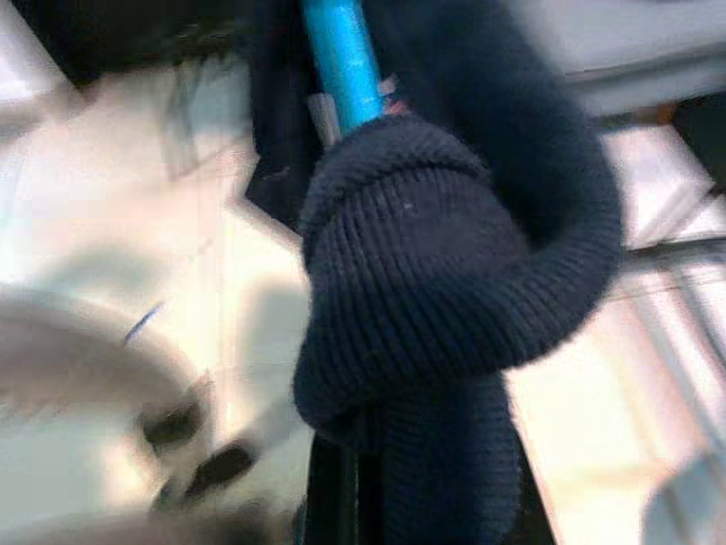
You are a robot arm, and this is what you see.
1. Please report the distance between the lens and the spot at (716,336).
The spot at (716,336) sits about 34.0 in away.
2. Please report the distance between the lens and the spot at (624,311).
The spot at (624,311) sits about 35.7 in away.
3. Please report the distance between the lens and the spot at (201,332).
The spot at (201,332) sits about 37.2 in away.
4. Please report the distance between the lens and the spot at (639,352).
The spot at (639,352) sits about 34.2 in away.
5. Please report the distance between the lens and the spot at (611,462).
The spot at (611,462) sits about 31.1 in away.
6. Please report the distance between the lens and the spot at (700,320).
The spot at (700,320) sits about 34.7 in away.
